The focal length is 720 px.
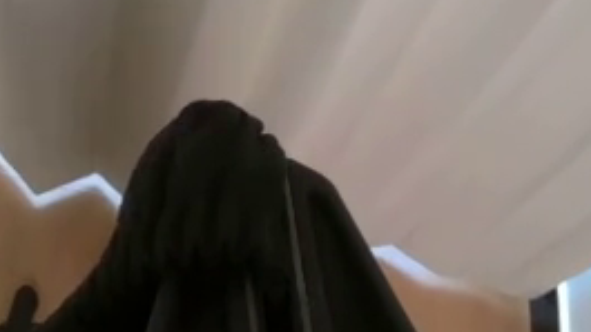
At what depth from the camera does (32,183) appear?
4.147ft

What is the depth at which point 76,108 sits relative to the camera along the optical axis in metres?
1.059

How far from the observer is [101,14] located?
88.5cm

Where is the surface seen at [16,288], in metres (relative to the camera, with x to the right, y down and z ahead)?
(-0.480, 0.211, 1.187)

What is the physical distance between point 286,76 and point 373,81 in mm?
111

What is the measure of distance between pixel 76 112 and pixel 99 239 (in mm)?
299

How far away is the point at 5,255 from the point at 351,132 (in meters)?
0.639

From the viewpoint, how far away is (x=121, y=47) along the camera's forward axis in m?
0.943

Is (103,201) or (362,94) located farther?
(103,201)

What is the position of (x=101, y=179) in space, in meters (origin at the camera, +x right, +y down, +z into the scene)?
(-0.343, 0.024, 1.250)

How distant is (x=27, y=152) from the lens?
1.178m

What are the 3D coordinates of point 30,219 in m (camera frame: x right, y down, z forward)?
(-0.481, 0.097, 1.261)

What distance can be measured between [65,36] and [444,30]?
46.9 centimetres

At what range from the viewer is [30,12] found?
2.882 feet

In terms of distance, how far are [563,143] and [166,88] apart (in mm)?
545

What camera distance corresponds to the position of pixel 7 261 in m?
1.207

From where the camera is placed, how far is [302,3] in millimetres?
834

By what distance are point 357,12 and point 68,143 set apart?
1.809ft

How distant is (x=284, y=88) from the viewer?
3.193ft
